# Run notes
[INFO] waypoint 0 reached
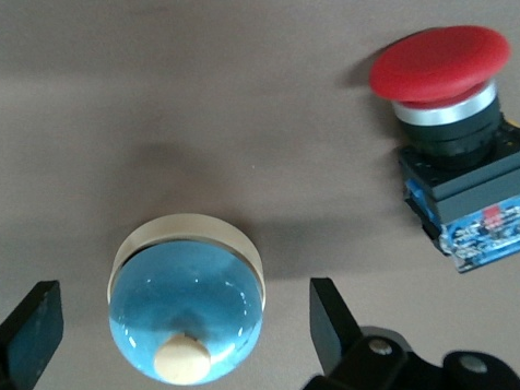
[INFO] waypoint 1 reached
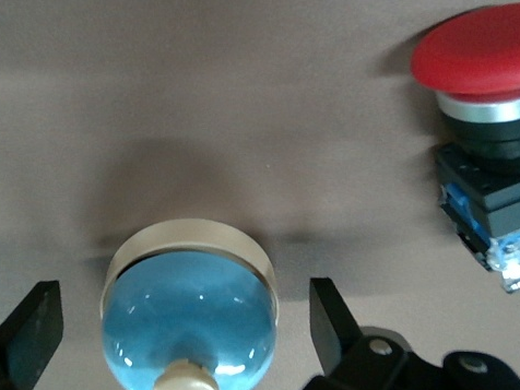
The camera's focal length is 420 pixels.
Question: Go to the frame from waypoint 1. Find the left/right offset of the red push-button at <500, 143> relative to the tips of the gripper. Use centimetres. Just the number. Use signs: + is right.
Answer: +8.2

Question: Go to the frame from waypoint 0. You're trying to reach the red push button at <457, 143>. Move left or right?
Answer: right

